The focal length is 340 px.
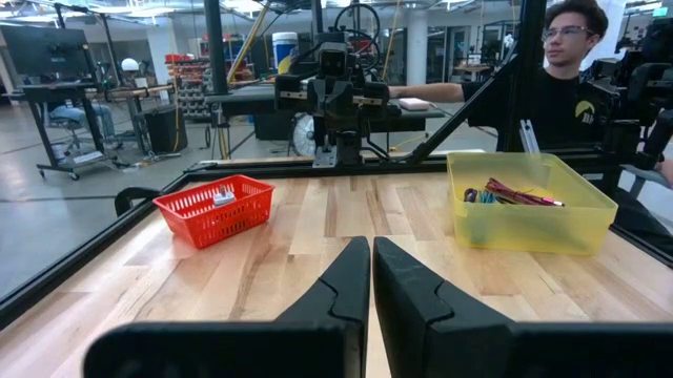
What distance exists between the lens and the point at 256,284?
39.6cm

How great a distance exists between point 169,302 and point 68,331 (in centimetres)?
9.2

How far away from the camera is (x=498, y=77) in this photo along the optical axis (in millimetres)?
667

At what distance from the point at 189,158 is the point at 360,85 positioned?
9.890 feet

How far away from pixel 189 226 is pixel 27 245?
7.074ft

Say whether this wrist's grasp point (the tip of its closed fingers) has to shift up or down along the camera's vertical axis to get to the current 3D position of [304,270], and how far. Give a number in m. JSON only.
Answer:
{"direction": "down", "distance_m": 0.076}

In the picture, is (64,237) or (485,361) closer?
(485,361)

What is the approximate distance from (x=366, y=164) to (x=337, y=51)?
10.64 inches

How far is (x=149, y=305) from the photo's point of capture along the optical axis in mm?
367

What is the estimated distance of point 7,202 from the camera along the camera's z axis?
242.5 centimetres

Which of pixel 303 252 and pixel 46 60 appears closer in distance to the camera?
pixel 303 252

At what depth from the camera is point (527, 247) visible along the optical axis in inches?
16.83

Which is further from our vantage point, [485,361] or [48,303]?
[48,303]

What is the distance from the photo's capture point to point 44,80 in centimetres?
286.0

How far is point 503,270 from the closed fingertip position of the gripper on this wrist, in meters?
0.348

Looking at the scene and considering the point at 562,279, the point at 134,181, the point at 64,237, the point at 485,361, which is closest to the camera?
the point at 485,361

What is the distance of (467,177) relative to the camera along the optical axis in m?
0.624

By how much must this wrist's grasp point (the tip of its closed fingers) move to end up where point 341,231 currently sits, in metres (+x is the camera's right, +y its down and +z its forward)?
(-0.008, 0.038, 0.383)

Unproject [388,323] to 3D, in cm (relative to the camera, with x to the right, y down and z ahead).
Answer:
(1.2, 3.2, 8.1)

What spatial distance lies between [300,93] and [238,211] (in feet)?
0.731

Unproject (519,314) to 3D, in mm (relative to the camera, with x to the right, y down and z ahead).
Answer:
(176, 120, 330)

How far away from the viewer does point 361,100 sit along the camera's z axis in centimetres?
57.2

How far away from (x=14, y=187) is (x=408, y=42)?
141.61 inches

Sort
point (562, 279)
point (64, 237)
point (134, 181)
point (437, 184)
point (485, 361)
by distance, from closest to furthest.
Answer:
point (485, 361), point (562, 279), point (437, 184), point (64, 237), point (134, 181)

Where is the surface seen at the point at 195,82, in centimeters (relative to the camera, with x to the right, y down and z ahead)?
(-145.9, -111.2, 342.2)

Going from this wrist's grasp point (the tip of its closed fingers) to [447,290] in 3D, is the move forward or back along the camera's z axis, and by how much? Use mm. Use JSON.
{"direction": "back", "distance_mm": 40}

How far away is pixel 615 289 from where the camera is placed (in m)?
0.351
